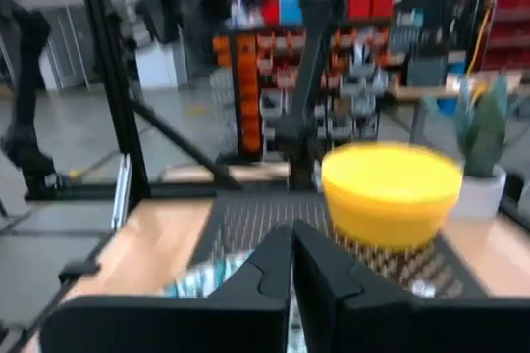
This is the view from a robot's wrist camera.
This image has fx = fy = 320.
Prompt: For the potted green plant to come early in a sideways sweep across the picture, which side should the sweep start on, right or left?
Response: right

Prompt: If air were blown at the yellow bowl at (391, 181) from the outside inward toward the photo's middle, which way would the yellow bowl at (391, 181) be pushed, right or left?
Response: left

Prompt: Pushing the white pot at (476, 206) rightward: does that bring it nearer the image centre?
Response: no

Prompt: If the left half of the photo were blacked out, could you still see the potted green plant?
Response: yes

